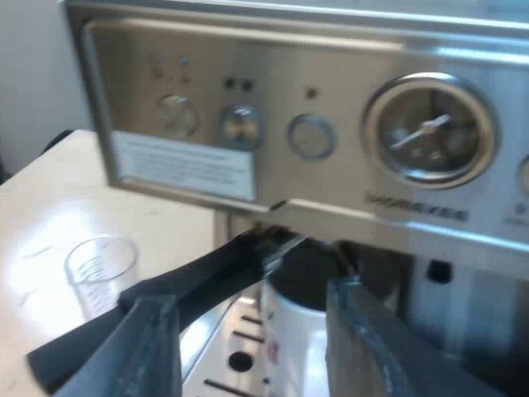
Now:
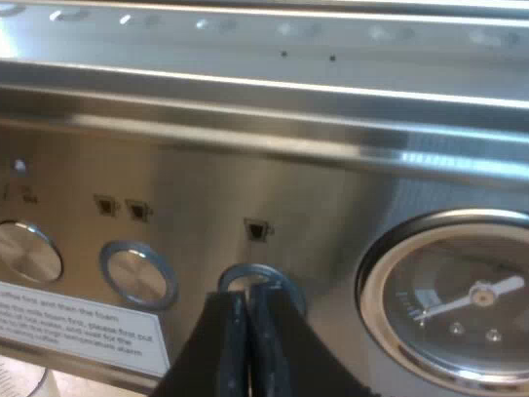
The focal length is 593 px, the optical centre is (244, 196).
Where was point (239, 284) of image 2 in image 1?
[299, 128]
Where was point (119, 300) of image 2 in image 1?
[228, 145]
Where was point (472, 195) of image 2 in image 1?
[420, 66]
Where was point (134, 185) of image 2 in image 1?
[247, 69]
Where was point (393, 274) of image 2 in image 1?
[382, 116]
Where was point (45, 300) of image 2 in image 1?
[181, 149]
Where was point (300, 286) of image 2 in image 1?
[333, 127]
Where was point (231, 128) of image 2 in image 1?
[303, 33]
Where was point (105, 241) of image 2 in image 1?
[226, 105]
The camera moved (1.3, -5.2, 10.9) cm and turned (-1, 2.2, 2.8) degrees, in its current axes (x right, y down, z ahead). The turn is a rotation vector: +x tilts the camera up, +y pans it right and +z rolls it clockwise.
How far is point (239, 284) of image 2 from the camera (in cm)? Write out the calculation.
In image 1: (299, 128)
Lens distortion: small
With the camera's turn undone = (299, 128) rotated by (1, -2.2, -2.8) degrees = (273, 116)
Shift in y = 116 - 284 = -168 px
Pixels from centre = 116 - 196 = -80 px
Depth = (focal length · move down - pixels from centre · move ahead) / shift = (593 · (-5.2) - (-80) · 10.9) / (-168) = (-3083.6 - (-872)) / (-168) = -2211.6 / (-168) = 13.2 cm
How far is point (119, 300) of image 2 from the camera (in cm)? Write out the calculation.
In image 1: (228, 145)
Lens distortion: small
With the camera's turn undone = (228, 145) rotated by (1, -2.2, -2.8) degrees = (202, 136)
Shift in y = 136 - 300 = -164 px
Pixels from centre = 136 - 196 = -60 px
Depth = (focal length · move down - pixels from centre · move ahead) / shift = (593 · (-5.2) - (-60) · 10.9) / (-164) = (-3083.6 - (-654)) / (-164) = -2429.6 / (-164) = 14.8 cm
